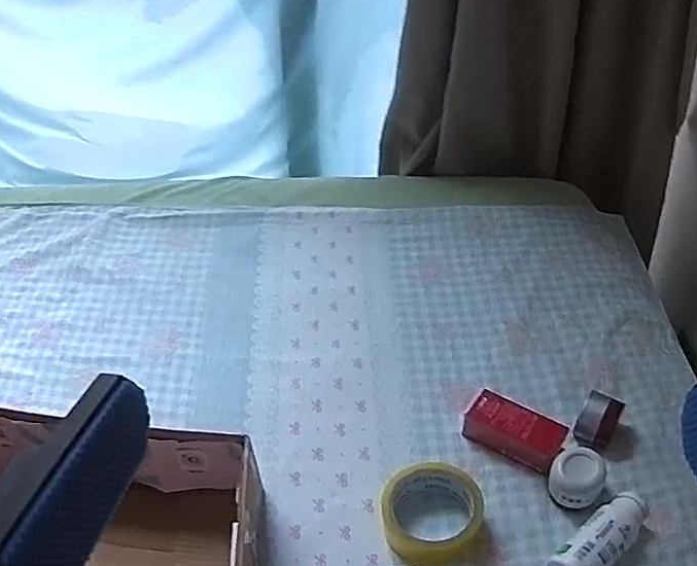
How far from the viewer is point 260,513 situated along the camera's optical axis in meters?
0.57

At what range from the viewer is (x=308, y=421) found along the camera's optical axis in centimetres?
64.6

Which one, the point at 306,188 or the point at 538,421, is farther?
the point at 306,188

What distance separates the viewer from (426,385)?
67.0 cm

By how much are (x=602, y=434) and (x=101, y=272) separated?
64.4 cm

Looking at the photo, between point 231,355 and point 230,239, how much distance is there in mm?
202

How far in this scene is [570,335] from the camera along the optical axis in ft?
2.32

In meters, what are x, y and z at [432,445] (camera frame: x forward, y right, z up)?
(0.618, 0.081, -0.163)

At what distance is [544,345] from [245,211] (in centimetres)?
45.1

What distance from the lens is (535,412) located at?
0.60 m

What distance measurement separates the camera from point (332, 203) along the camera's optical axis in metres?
0.90

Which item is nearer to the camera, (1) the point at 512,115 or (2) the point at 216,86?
(1) the point at 512,115

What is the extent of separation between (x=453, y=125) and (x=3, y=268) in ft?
2.29

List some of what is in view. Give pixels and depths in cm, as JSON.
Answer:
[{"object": "open cardboard box", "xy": [165, 540], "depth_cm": 54.3}, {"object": "white jar", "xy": [579, 475], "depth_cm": 53.8}, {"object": "yellow tape roll", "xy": [432, 515], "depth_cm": 56.1}, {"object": "red box", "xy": [515, 427], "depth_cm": 58.7}, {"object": "white bottle", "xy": [597, 542], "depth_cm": 48.2}, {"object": "small dark tape roll", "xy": [599, 417], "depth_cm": 57.9}]

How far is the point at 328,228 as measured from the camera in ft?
2.81

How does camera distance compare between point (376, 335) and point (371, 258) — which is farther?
point (371, 258)

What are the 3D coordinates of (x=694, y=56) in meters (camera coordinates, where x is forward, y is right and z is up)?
(0.772, 0.497, 0.317)

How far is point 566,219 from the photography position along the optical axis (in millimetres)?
853
